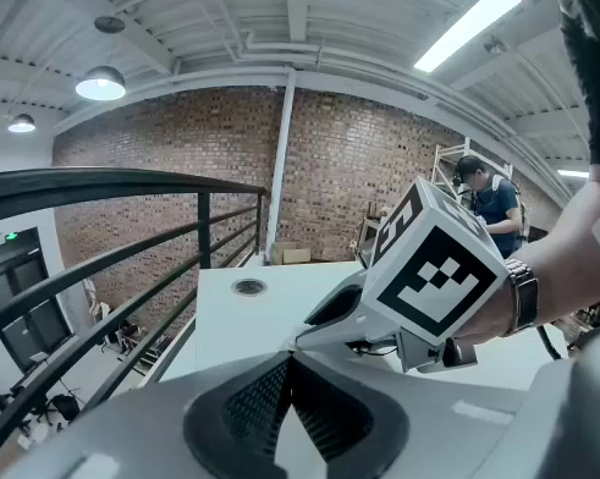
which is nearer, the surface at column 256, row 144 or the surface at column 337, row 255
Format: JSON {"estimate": "surface at column 256, row 144"}
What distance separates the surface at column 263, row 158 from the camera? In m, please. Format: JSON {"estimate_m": 2.36}
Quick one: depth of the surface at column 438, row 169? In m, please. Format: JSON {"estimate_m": 2.22}
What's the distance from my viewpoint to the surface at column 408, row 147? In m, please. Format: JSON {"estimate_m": 2.31}
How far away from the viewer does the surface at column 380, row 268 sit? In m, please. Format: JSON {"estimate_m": 0.11}
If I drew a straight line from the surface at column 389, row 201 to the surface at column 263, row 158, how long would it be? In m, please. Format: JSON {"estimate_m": 1.81}
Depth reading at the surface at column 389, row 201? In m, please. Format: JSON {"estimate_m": 2.49}
